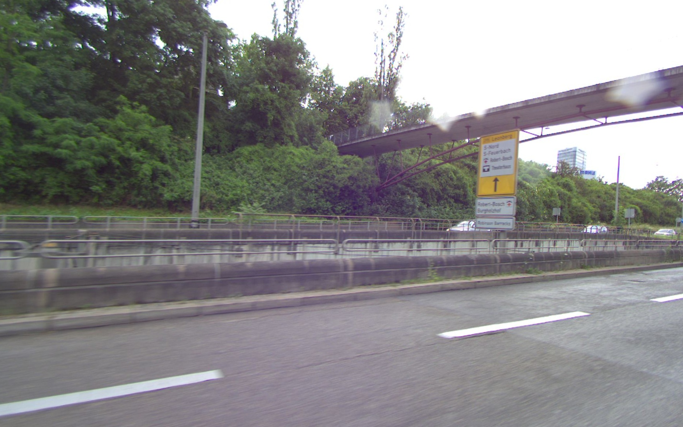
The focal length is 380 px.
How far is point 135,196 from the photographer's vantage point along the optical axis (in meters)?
23.6

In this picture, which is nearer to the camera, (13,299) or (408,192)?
(13,299)

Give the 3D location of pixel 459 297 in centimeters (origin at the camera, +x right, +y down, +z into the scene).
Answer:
(247, 170, 792)

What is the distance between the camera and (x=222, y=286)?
7037mm

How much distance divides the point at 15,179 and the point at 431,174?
30253mm

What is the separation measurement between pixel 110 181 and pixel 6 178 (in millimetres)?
5515

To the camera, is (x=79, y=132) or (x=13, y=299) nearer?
(x=13, y=299)

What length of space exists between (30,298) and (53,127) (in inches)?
812

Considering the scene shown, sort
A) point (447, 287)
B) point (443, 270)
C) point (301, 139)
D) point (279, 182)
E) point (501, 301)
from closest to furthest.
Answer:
point (501, 301), point (447, 287), point (443, 270), point (279, 182), point (301, 139)

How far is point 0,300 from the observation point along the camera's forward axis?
18.2ft

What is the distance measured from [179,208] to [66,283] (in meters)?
19.9

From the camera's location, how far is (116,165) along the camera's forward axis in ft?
79.6

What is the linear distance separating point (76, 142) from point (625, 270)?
2790cm

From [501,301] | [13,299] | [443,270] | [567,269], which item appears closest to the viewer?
[13,299]

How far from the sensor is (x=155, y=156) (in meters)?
24.3

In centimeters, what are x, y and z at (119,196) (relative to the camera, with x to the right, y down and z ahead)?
(-1336, -100, 2358)

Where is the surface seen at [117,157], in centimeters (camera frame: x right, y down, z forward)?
(-1391, -335, 2442)

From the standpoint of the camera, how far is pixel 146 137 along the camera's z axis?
932 inches

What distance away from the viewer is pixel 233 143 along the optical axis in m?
33.8

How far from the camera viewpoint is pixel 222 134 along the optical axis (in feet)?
105

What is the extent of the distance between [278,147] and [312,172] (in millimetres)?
3628

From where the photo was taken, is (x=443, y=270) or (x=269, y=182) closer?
(x=443, y=270)

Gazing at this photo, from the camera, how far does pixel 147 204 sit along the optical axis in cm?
2408
